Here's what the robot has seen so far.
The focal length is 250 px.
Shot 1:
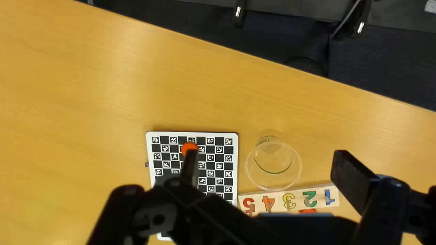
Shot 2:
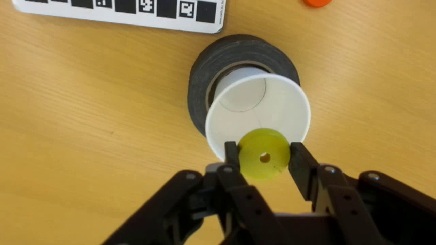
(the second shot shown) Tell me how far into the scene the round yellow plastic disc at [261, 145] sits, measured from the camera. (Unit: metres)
0.17
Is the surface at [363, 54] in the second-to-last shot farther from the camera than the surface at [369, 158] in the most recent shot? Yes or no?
Yes
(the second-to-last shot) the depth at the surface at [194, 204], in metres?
0.09
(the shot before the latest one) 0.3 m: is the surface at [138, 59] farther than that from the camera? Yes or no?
Yes
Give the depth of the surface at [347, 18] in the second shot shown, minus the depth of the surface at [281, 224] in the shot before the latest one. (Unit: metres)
0.19
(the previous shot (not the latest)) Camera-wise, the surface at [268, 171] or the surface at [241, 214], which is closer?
surface at [241, 214]
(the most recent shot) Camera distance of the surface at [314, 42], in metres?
0.29
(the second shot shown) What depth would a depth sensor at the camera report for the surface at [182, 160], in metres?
0.35
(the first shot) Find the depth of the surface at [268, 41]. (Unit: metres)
1.35
